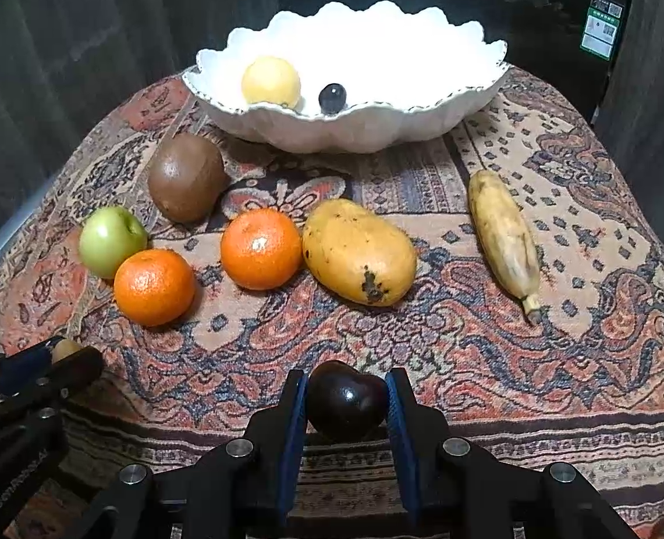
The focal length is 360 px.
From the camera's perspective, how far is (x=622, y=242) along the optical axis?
193 millimetres

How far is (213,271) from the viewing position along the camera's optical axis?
0.214 m

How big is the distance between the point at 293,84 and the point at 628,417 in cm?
33.6

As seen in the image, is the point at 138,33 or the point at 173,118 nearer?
the point at 173,118

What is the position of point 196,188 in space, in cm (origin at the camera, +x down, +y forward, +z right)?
(-5.3, 21.8, -8.8)

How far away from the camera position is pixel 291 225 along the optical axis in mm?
191

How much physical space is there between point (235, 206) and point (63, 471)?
8.36 inches

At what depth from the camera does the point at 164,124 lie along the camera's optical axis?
0.344m

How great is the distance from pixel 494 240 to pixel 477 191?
4.0cm

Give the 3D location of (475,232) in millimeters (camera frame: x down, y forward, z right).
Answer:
(-24, 212, 90)

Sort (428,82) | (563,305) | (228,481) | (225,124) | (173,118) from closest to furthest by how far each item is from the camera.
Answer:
(228,481) → (563,305) → (225,124) → (428,82) → (173,118)

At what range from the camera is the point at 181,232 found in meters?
0.241

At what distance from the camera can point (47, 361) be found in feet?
0.473

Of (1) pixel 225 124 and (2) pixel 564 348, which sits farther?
(1) pixel 225 124

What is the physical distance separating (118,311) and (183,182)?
0.094 meters

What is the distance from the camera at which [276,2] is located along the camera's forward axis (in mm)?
560

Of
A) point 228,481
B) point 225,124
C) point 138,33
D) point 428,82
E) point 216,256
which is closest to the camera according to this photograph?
point 228,481

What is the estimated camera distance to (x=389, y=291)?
166 millimetres

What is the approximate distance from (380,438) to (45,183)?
592 mm

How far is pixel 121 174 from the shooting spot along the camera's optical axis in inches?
11.78

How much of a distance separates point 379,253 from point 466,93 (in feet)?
0.401

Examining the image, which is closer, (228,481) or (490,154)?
(228,481)

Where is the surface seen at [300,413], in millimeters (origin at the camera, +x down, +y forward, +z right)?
(40, 94, -9)
